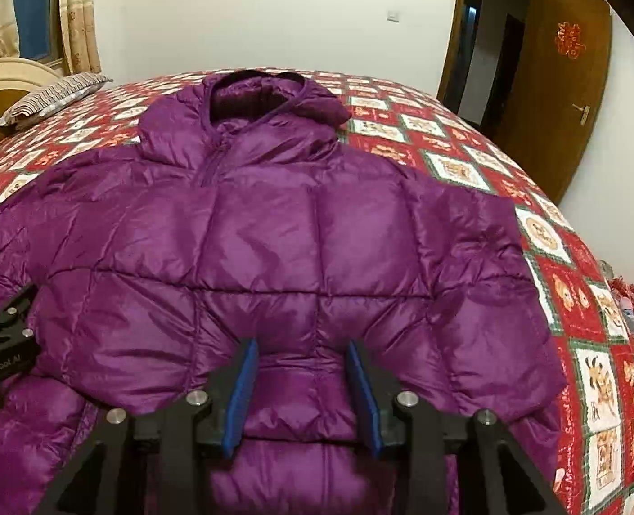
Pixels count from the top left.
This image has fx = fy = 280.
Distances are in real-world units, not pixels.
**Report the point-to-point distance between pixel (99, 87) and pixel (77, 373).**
Around 159.9 cm

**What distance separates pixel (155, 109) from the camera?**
Around 23.7 cm

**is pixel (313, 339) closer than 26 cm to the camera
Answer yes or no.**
Yes

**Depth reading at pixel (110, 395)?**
Around 7.7 cm

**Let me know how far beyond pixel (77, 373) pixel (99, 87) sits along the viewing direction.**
Around 80.1 cm

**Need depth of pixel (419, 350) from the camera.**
Around 10.9 cm

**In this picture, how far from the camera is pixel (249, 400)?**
Around 8.5 cm

